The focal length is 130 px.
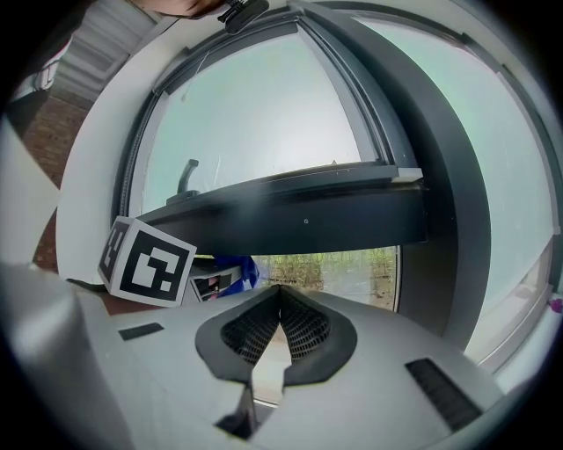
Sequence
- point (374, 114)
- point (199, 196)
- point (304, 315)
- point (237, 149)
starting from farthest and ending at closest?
point (237, 149), point (199, 196), point (374, 114), point (304, 315)

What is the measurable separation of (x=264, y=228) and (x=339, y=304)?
0.389 ft

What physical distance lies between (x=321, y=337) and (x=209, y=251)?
0.633 feet

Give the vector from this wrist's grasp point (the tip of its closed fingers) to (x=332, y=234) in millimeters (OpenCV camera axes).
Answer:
(63, -40, 35)

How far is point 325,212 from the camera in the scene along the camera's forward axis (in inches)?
5.65

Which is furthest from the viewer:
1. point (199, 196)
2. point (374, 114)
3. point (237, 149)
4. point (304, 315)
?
point (237, 149)

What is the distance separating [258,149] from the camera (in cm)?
24.8

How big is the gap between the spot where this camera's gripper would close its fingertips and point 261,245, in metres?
0.067

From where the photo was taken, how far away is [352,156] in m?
0.197

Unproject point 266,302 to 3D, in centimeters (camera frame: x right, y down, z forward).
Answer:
(-1.1, 5.5, 8.3)

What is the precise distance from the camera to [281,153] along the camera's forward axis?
23.3 cm

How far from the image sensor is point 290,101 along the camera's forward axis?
23.4cm

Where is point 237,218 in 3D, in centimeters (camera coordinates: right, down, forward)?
(-6.1, -0.6, 17.6)

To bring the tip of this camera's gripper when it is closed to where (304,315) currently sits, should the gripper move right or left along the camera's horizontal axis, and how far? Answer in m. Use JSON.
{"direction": "right", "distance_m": 0.022}

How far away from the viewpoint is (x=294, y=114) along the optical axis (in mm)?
230

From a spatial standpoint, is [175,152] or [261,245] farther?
[175,152]

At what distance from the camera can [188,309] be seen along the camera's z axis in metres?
0.057

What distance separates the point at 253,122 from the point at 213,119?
15.0 cm

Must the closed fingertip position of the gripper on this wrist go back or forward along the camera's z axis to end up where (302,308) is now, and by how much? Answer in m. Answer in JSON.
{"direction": "back", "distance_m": 0.030}

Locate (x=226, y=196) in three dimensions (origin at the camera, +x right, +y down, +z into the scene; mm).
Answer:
(-74, -36, 169)

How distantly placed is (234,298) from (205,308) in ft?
0.067

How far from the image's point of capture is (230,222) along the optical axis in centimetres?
17.9

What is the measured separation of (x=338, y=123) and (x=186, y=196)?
33.1cm

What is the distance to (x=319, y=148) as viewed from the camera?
0.214 m

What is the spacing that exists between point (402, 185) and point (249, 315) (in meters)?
0.194

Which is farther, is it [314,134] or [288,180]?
[314,134]
